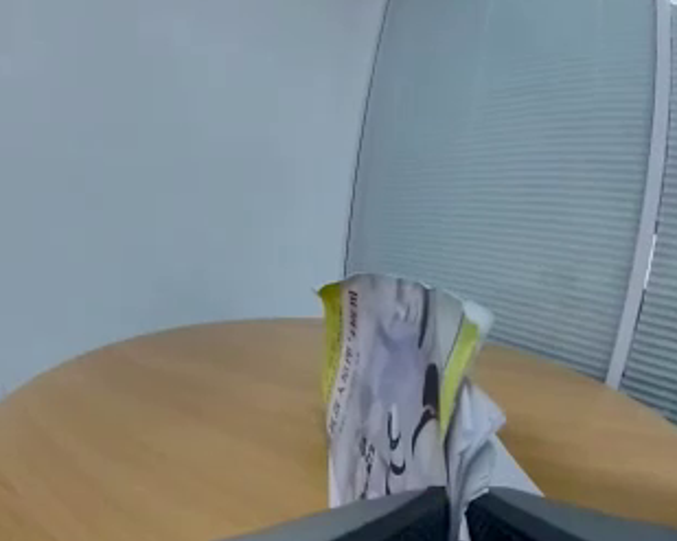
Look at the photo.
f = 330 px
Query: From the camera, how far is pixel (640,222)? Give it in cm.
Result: approx. 54.0 cm
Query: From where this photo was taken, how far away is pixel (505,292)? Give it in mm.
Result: approx. 831 mm
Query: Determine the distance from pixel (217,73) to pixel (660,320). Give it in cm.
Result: approx. 175.5 cm
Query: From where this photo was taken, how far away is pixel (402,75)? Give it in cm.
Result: approx. 128.2 cm
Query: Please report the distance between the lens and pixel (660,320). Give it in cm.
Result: approx. 48.3 cm
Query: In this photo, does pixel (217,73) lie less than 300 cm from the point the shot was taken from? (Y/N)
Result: Y
